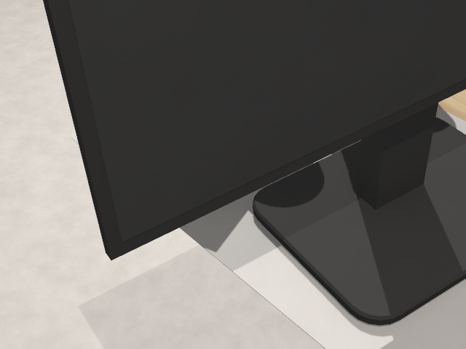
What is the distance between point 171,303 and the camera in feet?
5.52

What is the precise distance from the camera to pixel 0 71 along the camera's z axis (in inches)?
99.23

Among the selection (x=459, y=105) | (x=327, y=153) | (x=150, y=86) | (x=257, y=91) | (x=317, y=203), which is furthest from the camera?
(x=459, y=105)

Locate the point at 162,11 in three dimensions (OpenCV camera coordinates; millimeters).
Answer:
(-35, -81, 340)

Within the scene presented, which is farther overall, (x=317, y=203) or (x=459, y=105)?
(x=459, y=105)

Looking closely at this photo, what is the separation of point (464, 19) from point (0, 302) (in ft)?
4.90

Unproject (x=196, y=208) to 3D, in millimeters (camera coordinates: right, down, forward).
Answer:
(-23, 21, 435)

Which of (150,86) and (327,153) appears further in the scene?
(327,153)

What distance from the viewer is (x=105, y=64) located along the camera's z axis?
0.34m

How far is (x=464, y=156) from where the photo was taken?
2.044 ft

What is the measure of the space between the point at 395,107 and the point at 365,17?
0.301 ft

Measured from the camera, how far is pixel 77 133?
1.177 feet

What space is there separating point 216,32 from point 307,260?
0.765 feet

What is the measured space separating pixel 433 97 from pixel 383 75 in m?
0.07

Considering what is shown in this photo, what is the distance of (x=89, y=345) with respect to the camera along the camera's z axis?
5.255 feet

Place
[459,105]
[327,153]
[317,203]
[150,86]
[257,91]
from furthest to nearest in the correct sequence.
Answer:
1. [459,105]
2. [317,203]
3. [327,153]
4. [257,91]
5. [150,86]

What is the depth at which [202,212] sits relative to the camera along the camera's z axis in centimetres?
44.1

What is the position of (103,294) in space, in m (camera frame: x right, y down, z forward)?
(-0.321, 0.299, 1.712)

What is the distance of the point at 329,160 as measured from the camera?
24.71 inches

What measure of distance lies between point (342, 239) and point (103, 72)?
28.1 centimetres

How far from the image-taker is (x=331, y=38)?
0.42m

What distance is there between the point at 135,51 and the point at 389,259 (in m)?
0.29
